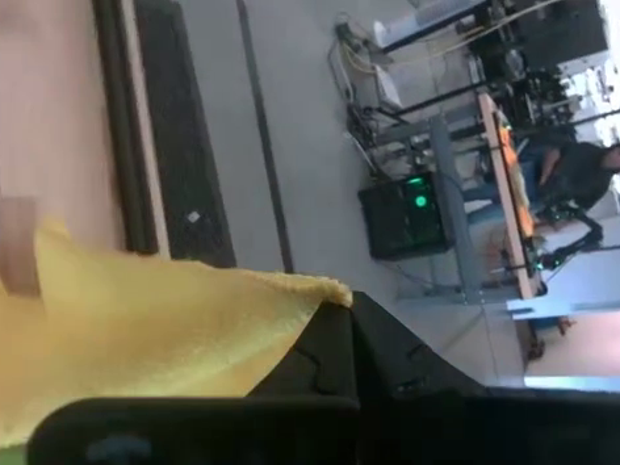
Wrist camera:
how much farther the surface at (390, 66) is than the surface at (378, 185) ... 2.0 feet
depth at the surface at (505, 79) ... 9.2 feet
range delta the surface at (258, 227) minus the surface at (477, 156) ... -3.0 feet
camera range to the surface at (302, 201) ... 7.3 feet
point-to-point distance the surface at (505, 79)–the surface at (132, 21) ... 9.6 feet
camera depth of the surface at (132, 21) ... 1.3 feet
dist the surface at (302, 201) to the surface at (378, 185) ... 2.4 feet
